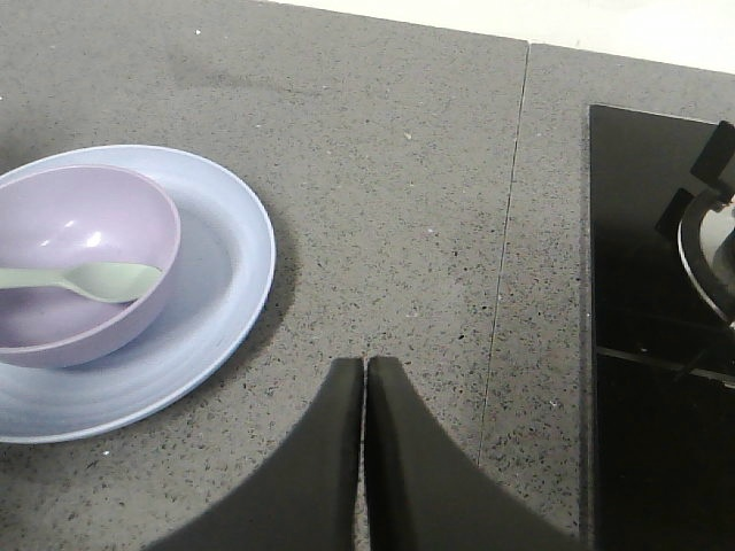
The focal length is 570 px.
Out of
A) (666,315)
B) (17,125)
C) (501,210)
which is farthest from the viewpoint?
(17,125)

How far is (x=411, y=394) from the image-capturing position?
100 mm

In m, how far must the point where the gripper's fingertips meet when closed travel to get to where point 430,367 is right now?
0.22

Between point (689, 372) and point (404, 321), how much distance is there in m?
0.17

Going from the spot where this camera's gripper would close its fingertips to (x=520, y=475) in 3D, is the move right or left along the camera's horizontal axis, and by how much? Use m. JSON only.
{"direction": "right", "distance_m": 0.080}

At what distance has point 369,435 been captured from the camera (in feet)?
0.33

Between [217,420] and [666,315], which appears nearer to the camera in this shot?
[217,420]

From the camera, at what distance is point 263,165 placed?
454 millimetres

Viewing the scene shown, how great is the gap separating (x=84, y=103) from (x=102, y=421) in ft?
1.11

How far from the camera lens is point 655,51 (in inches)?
23.03

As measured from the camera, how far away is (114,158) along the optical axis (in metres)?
0.42

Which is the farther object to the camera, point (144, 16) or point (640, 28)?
point (144, 16)

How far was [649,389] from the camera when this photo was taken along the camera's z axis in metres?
0.33

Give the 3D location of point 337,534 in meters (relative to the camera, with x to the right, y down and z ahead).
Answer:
(-0.003, 0.029, 0.060)

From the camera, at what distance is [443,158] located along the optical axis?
0.46 m

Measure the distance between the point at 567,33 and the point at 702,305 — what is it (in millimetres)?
348

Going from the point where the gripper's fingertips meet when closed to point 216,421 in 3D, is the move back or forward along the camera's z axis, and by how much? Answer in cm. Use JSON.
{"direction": "forward", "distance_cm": 18.8}

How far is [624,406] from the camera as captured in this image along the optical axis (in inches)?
12.75

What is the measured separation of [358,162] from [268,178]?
0.07 meters

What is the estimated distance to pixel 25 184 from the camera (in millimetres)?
353

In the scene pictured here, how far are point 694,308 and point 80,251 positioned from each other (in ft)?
1.32

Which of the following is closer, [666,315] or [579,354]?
[579,354]

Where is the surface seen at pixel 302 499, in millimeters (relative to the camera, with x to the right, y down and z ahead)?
(-8, 29, 68)

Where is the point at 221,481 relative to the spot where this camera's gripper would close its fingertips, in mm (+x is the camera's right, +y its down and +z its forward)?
(-73, 83, 166)

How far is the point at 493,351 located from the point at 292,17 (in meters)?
0.46

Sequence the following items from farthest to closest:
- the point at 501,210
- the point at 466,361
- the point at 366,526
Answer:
1. the point at 501,210
2. the point at 466,361
3. the point at 366,526

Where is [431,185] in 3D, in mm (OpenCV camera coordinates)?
(50, -57, 442)
